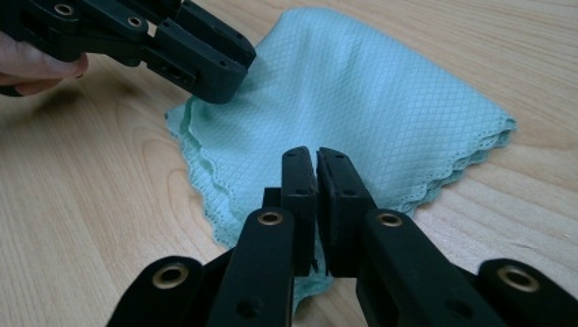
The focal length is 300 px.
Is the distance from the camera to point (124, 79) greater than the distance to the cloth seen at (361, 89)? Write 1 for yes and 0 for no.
1

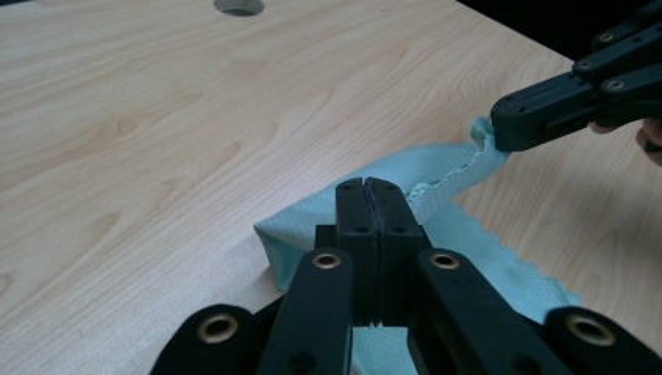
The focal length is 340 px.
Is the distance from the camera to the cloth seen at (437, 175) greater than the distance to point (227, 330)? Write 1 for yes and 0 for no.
1

